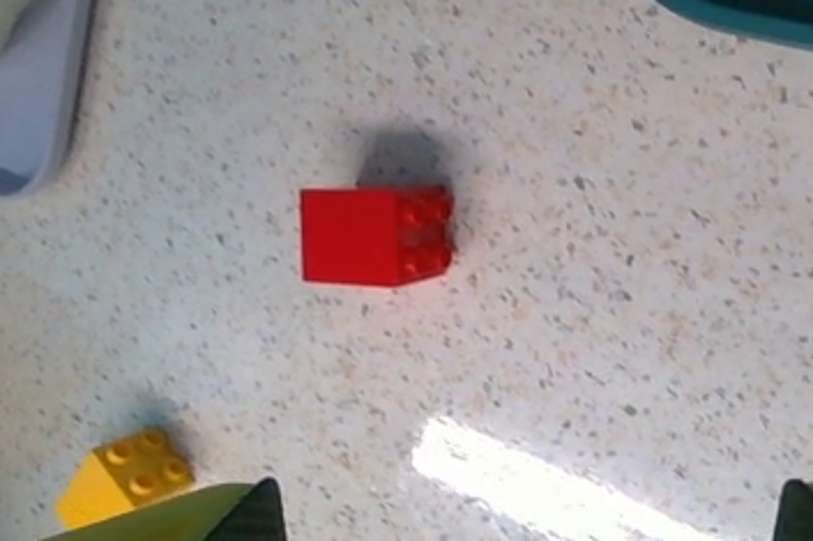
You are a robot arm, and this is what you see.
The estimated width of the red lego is 3.1 centimetres.
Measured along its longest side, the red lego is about 4.8 centimetres.
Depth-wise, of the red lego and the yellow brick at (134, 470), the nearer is the red lego.
